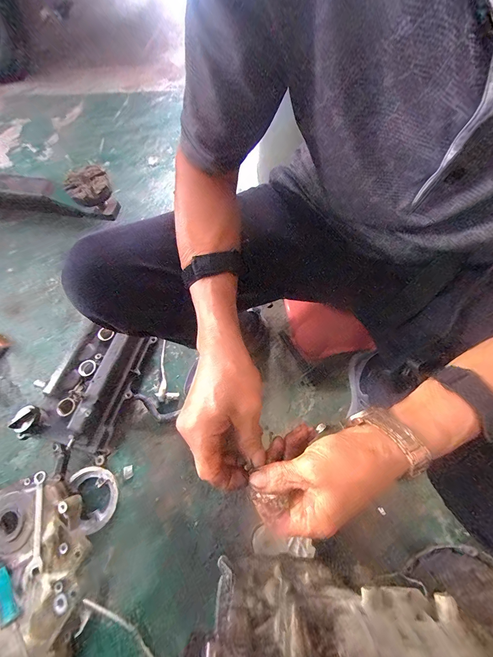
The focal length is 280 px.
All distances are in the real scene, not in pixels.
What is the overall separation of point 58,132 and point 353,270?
1120 mm

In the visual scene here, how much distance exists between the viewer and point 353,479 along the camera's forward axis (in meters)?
0.200

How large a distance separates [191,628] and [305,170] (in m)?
0.777

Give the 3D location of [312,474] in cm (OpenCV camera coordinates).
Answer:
(5.0, 10.9, 20.7)

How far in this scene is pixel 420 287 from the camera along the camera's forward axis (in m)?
0.350

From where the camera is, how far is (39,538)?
48.6cm

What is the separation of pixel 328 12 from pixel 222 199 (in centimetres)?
15.6

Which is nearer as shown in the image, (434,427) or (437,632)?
(434,427)

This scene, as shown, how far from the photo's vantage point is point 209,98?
23.6 cm

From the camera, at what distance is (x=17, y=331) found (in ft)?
2.299

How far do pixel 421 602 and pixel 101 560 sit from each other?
0.512m

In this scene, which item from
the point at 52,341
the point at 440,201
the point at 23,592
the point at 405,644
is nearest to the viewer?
the point at 440,201

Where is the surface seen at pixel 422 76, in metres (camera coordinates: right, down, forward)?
(0.110, -0.158, 0.172)

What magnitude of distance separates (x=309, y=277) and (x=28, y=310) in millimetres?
736

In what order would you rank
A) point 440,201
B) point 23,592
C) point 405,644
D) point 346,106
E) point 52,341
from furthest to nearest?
point 52,341 → point 23,592 → point 405,644 → point 440,201 → point 346,106

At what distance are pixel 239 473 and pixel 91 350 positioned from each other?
0.530m

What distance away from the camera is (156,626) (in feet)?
1.617

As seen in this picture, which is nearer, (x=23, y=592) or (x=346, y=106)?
(x=346, y=106)

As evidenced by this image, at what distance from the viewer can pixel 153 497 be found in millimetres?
575

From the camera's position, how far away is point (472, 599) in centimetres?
35.8

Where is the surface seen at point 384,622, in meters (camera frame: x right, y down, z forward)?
(0.166, 0.355, 0.333)

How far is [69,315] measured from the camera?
2.360 feet

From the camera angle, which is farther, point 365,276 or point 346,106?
point 365,276
